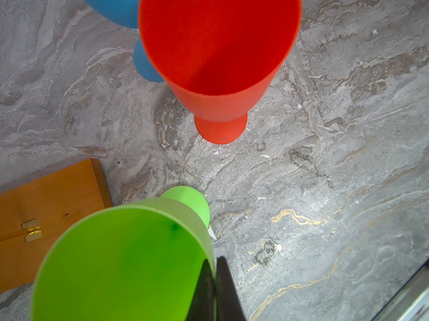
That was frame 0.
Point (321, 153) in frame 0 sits 24.8 centimetres from the camera.
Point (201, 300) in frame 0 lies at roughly 6.5 centimetres from the camera.
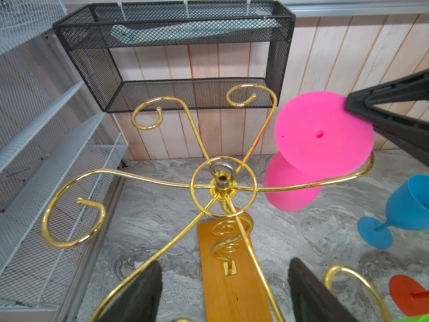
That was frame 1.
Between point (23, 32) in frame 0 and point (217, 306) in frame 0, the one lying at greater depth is point (23, 32) in frame 0.
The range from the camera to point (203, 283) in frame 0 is 7.4 centimetres.
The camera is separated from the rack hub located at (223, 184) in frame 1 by 14.4 centimetres.
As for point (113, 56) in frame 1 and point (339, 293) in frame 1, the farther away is point (113, 56) in frame 1.
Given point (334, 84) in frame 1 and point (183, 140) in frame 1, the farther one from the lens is point (183, 140) in frame 1.
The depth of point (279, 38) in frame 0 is 10.6 centimetres.
